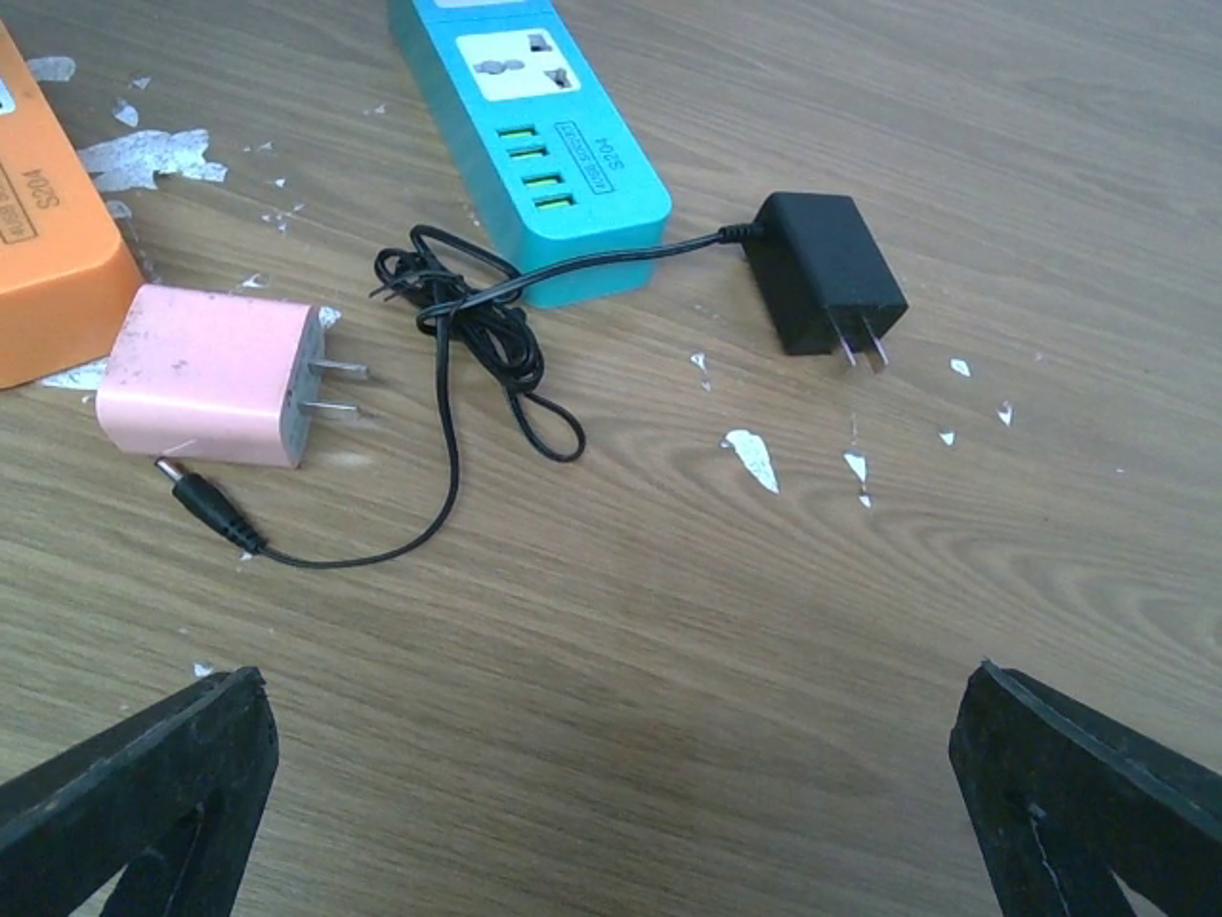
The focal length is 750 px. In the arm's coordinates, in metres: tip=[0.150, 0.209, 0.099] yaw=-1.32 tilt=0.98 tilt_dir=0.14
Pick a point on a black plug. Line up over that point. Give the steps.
Black plug: pixel (825, 274)
Spot straight below the gripper: (556, 793)
Offset right in the image ≈ 0.077 m
Offset up in the image ≈ 0.145 m
Image right, in the arm's axes = (cos(yaw), sin(yaw)) = (cos(-1.32), sin(-1.32)) = (0.248, -0.969)
Image up, in the arm's axes = (-sin(yaw), cos(yaw)) = (0.969, 0.248)
Move = offset right · image right + offset up · image up = 0.077 · (0.248, -0.969) + 0.145 · (0.969, 0.248) = (0.160, -0.039) m
Target = tip + move = (0.150, 0.209) + (0.160, -0.039) = (0.310, 0.170) m
Length of the move = √(0.160² + (-0.039)²) = 0.165 m
Lined up before the move (within 0.02 m)? 0.165 ≥ 0.02, so no
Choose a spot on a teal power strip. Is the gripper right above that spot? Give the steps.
Teal power strip: pixel (531, 138)
Spot straight below the gripper: (556, 793)
Offset right in the image ≈ -0.016 m
Offset up in the image ≈ 0.185 m
Image right, in the arm's axes = (cos(yaw), sin(yaw)) = (cos(-1.32), sin(-1.32)) = (0.248, -0.969)
Image up, in the arm's axes = (-sin(yaw), cos(yaw)) = (0.969, 0.248)
Move = offset right · image right + offset up · image up = -0.016 · (0.248, -0.969) + 0.185 · (0.969, 0.248) = (0.175, 0.061) m
Target = tip + move = (0.150, 0.209) + (0.175, 0.061) = (0.325, 0.270) m
Length of the move = √(0.175² + 0.061²) = 0.185 m
Lined up (within 0.02 m)? 0.185 ≥ 0.02, so no
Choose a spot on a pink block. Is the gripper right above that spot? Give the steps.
Pink block: pixel (214, 377)
Spot straight below the gripper: (556, 793)
Offset right in the image ≈ -0.088 m
Offset up in the image ≈ 0.089 m
Image right, in the arm's axes = (cos(yaw), sin(yaw)) = (cos(-1.32), sin(-1.32)) = (0.248, -0.969)
Image up, in the arm's axes = (-sin(yaw), cos(yaw)) = (0.969, 0.248)
Move = offset right · image right + offset up · image up = -0.088 · (0.248, -0.969) + 0.089 · (0.969, 0.248) = (0.064, 0.107) m
Target = tip + move = (0.150, 0.209) + (0.064, 0.107) = (0.214, 0.316) m
Length of the move = √(0.064² + 0.107²) = 0.125 m
Lined up (within 0.02 m)? 0.125 ≥ 0.02, so no
